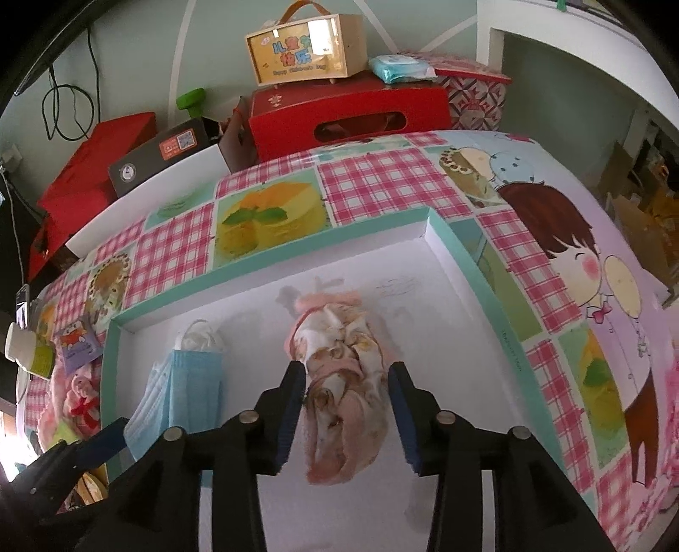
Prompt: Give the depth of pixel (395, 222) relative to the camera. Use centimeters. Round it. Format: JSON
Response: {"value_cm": 18}

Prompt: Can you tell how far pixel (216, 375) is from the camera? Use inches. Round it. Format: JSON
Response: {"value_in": 6}

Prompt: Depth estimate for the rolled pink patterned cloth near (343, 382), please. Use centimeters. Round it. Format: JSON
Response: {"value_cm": 12}

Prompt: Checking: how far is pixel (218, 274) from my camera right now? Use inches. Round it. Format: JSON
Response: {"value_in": 7}

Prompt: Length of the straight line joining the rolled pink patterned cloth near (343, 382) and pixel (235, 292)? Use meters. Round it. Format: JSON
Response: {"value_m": 0.12}

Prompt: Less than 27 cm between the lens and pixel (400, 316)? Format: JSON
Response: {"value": true}

